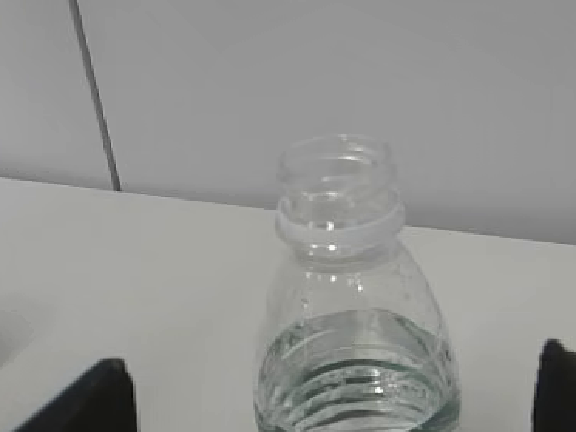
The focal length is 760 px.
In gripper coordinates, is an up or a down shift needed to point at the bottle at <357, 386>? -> down
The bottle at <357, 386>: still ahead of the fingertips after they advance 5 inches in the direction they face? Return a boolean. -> false
